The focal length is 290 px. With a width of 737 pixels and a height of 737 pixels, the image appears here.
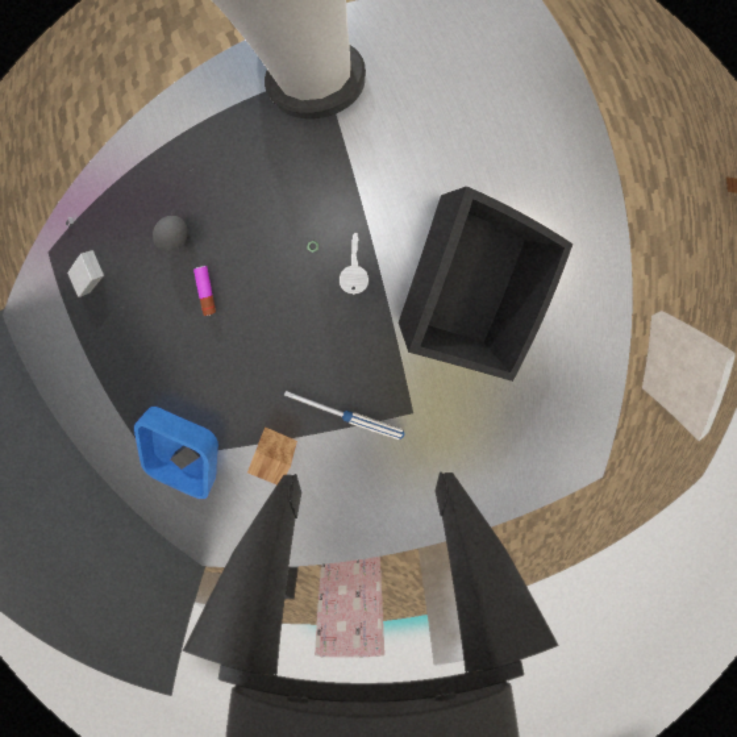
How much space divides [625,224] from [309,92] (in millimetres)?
371

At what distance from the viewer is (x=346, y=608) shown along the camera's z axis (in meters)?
1.130

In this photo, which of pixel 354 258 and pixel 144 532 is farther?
pixel 144 532

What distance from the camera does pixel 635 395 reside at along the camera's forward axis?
1283 millimetres

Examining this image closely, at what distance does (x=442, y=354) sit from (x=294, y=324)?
0.150 metres

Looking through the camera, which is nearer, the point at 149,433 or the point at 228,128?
the point at 228,128

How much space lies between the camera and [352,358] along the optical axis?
304mm

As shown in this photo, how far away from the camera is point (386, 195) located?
229 millimetres

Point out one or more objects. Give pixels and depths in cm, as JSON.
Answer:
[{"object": "block", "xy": [273, 456], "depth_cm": 31.5}, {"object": "battery", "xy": [204, 290], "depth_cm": 25.0}, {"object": "key", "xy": [354, 273], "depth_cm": 25.9}, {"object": "bin", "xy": [482, 284], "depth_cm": 26.6}, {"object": "tray", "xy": [163, 448], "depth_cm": 36.5}, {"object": "screwdriver", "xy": [355, 419], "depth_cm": 32.7}]

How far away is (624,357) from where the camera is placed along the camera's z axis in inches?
12.22

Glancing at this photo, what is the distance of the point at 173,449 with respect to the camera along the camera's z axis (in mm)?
366

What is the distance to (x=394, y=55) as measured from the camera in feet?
0.515

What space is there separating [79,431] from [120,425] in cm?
16.7

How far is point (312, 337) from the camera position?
292mm

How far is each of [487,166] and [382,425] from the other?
30.1 cm

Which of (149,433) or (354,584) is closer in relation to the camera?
(149,433)

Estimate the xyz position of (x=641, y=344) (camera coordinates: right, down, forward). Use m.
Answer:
(1.535, -0.137, 1.117)

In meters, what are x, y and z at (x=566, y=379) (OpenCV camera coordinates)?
(0.263, 0.015, 0.324)
